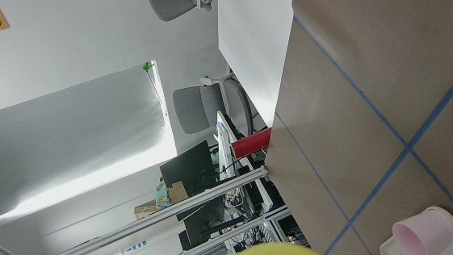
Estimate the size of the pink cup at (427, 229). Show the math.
Actual span ≈ 9.6 cm
Edge pixels: (402, 251), (444, 216)
Span in the image = √((444 − 402)² + (251 − 216)²) = 55 px
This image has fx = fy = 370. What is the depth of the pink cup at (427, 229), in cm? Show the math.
Distance = focal length × actual span ÷ span in the image = 370 × 9.6 ÷ 55 = 64.6 cm
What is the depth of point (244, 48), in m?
1.58
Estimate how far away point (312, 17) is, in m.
0.83
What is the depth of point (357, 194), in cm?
91.2
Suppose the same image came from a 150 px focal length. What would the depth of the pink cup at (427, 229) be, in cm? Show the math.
Distance = focal length × actual span ÷ span in the image = 150 × 9.6 ÷ 55 = 26.2 cm
